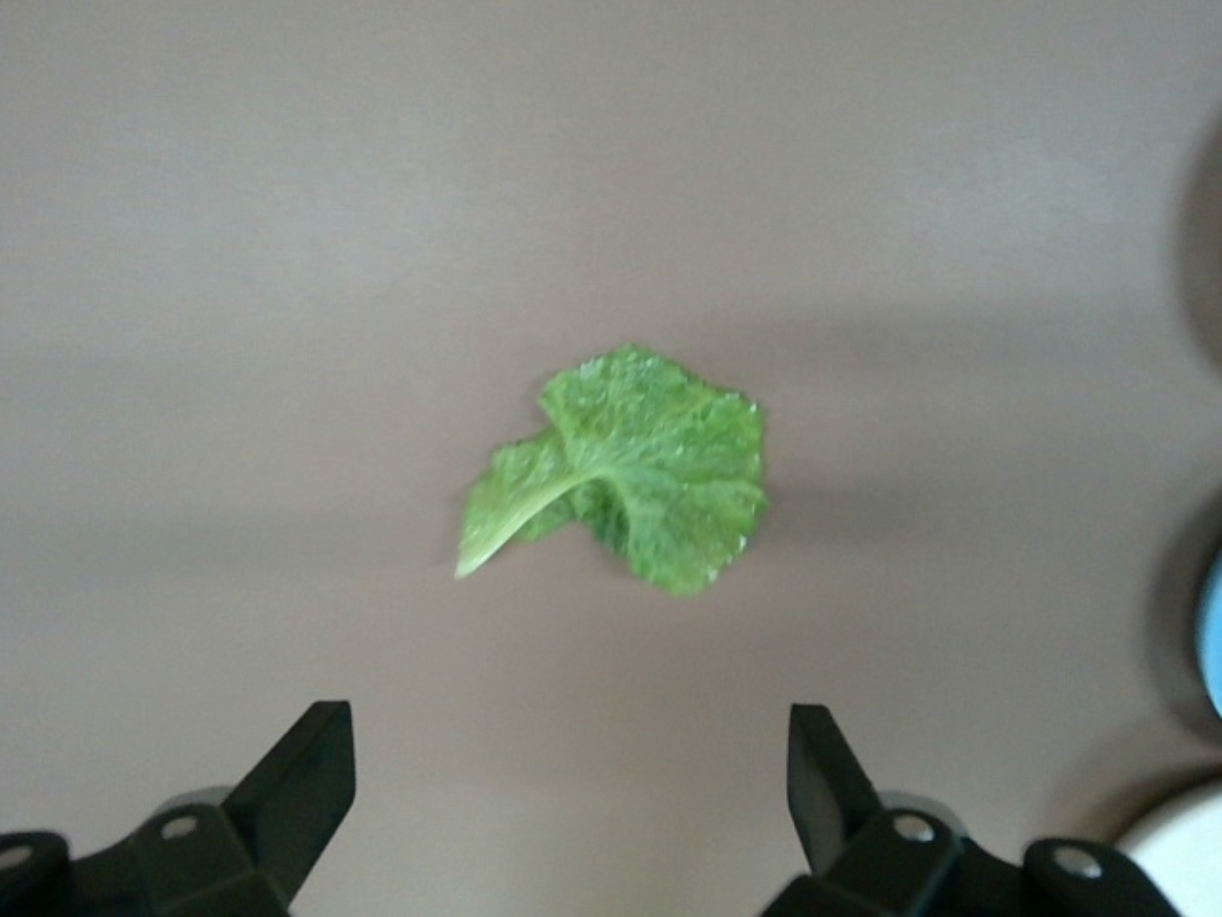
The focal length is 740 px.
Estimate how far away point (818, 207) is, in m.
0.37
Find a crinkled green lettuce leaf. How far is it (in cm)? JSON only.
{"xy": [646, 457], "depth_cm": 38.5}
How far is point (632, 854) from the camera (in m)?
0.46
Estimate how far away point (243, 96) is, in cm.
35.2
